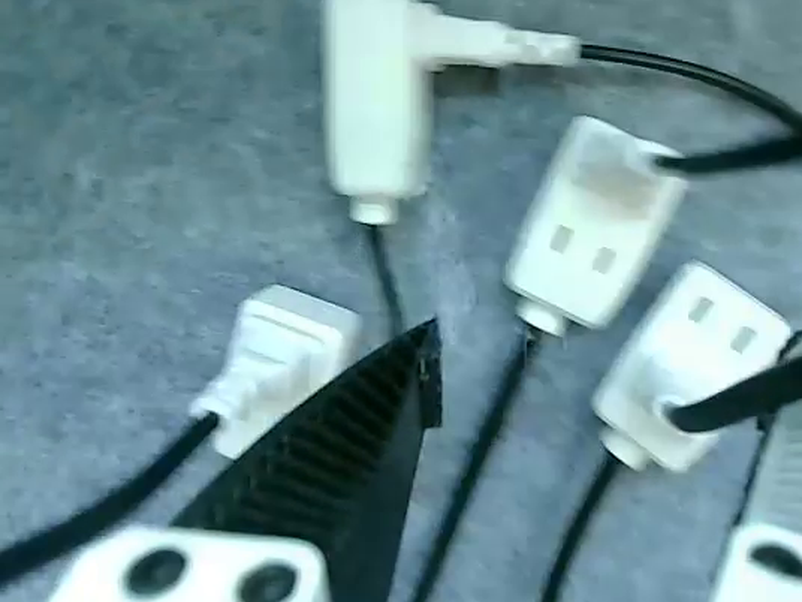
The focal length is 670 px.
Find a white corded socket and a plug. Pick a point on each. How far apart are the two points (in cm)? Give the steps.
White corded socket: pixel (383, 38), depth ≈ 15.7 cm
Plug: pixel (600, 214), depth ≈ 16.7 cm
Gap in the image plane ≈ 6.6 cm
Depth gap = 16.7 - 15.7 = 1.0 cm
Distance = sqrt(gap in the image plane^2 + depth gap^2) = sqrt(6.6^2 + 1.0^2) = 6.7 cm
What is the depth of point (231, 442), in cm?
18.4
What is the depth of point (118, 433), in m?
0.213
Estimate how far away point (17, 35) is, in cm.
19.3
